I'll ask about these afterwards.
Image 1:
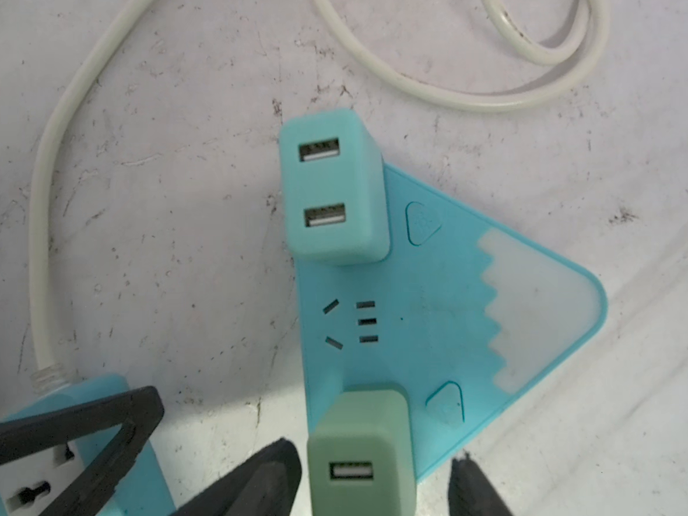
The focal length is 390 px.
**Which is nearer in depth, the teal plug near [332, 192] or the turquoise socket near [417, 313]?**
the teal plug

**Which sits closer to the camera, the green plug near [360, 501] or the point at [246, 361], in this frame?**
the green plug near [360, 501]

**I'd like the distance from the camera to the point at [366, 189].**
~0.113 meters

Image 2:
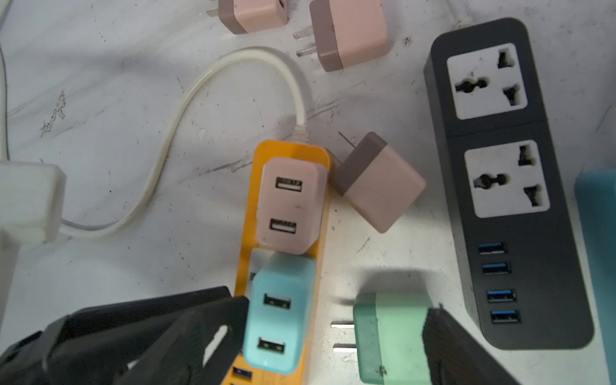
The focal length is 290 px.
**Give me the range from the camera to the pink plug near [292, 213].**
~0.134 meters

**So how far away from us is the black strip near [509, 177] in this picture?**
~0.151 meters

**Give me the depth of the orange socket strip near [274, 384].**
~0.187 meters

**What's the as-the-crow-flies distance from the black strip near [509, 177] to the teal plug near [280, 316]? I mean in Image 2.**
~0.132 meters

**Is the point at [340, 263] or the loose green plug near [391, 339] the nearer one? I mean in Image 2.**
the loose green plug near [391, 339]

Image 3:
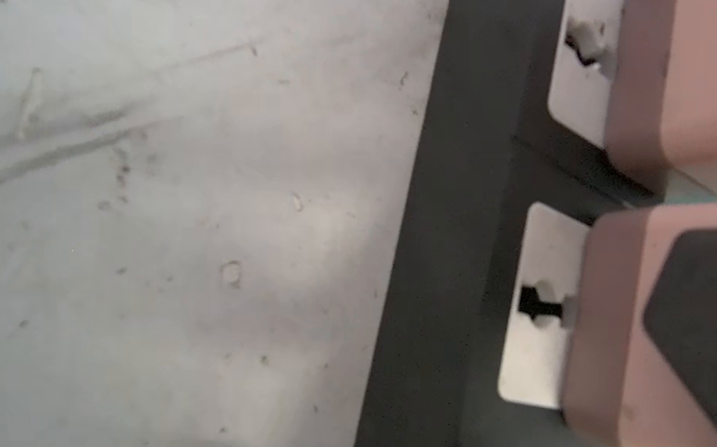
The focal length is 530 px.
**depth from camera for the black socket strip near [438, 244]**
~0.102 meters

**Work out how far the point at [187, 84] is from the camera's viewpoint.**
~0.099 meters

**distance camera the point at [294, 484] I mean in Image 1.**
~0.116 meters

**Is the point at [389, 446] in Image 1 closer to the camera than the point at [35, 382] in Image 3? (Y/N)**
N

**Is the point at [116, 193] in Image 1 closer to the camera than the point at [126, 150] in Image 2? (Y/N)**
Y

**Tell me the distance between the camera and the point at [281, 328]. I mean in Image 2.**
~0.140 meters

